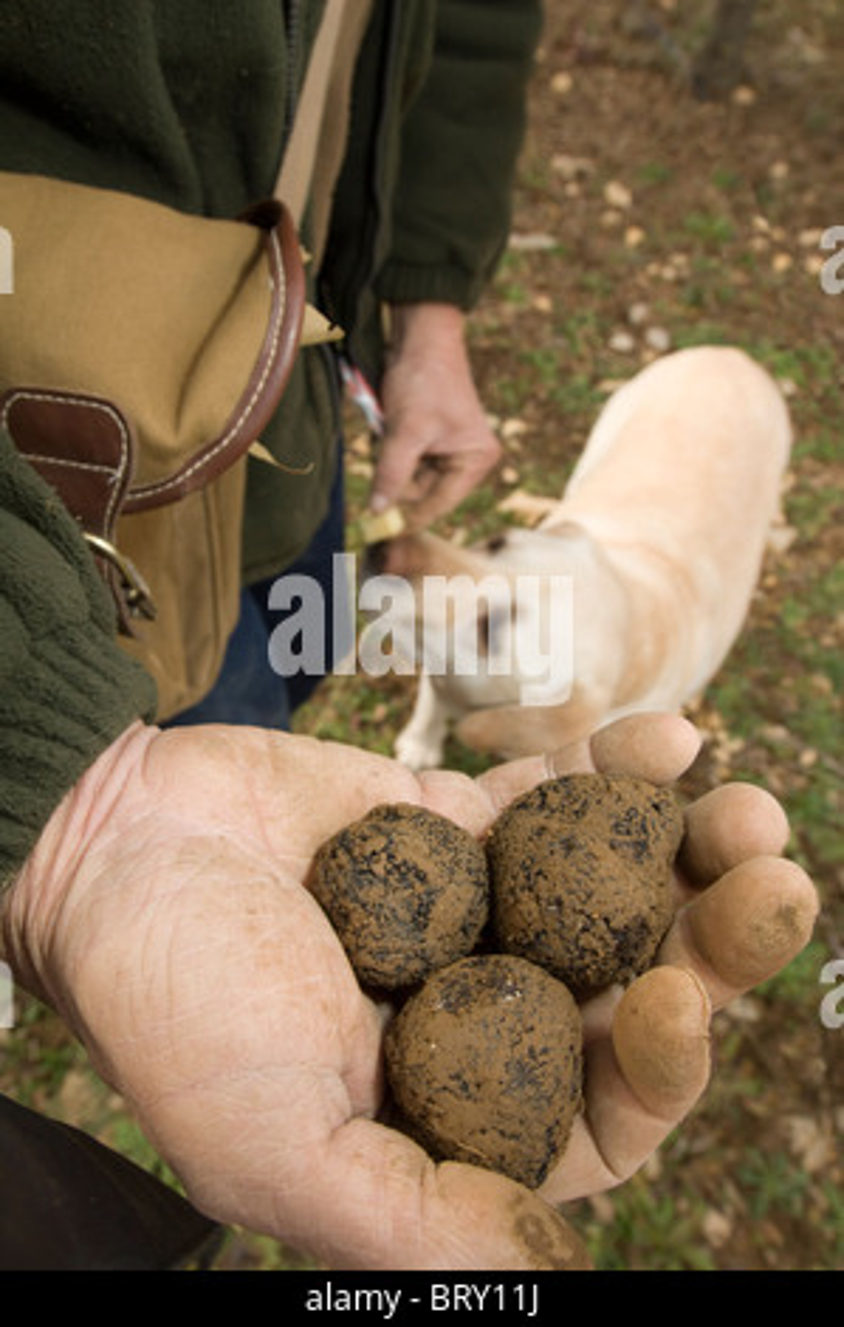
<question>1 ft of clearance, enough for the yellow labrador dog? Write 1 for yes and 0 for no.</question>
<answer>1</answer>
